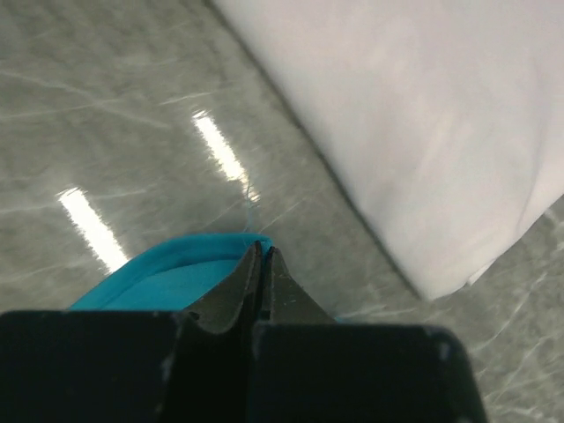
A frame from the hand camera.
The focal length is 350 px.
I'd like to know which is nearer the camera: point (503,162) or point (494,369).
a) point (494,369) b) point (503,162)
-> b) point (503,162)
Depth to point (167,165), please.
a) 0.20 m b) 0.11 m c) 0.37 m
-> a) 0.20 m
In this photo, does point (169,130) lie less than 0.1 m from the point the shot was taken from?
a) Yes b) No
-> b) No
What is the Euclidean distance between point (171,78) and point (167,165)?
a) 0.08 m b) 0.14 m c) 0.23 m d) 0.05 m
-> d) 0.05 m
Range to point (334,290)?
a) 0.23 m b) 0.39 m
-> a) 0.23 m
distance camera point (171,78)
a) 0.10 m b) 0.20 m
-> b) 0.20 m
